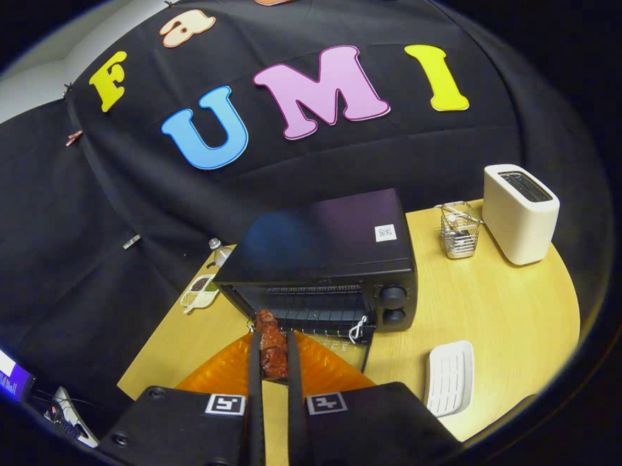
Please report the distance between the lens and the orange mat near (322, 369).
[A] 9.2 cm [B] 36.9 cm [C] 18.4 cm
A
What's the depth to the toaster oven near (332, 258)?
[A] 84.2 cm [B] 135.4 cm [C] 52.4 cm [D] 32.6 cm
D
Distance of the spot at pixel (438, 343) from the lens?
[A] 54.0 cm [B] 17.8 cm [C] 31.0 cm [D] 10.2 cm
C
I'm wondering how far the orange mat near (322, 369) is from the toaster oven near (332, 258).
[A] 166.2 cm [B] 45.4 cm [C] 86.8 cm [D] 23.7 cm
D
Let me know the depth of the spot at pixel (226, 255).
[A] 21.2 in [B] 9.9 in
A
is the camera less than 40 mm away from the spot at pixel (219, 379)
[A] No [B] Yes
A
